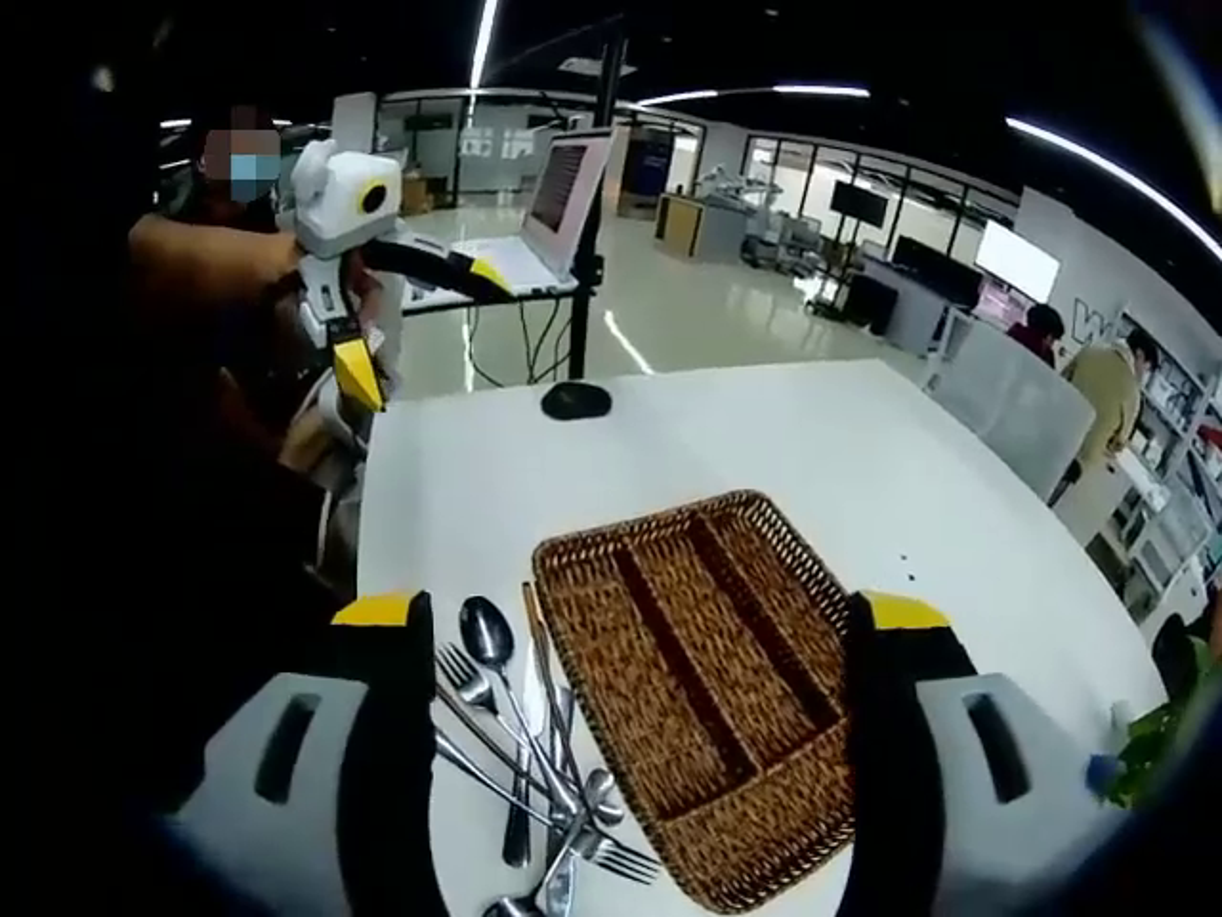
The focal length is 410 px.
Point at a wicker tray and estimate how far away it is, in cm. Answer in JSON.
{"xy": [694, 616], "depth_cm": 34.2}
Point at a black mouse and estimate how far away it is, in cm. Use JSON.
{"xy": [569, 400], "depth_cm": 56.3}
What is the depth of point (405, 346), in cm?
227.3
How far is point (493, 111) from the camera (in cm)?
457.5
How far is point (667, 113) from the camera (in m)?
5.047
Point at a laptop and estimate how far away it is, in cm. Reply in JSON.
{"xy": [531, 258], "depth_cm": 66.6}
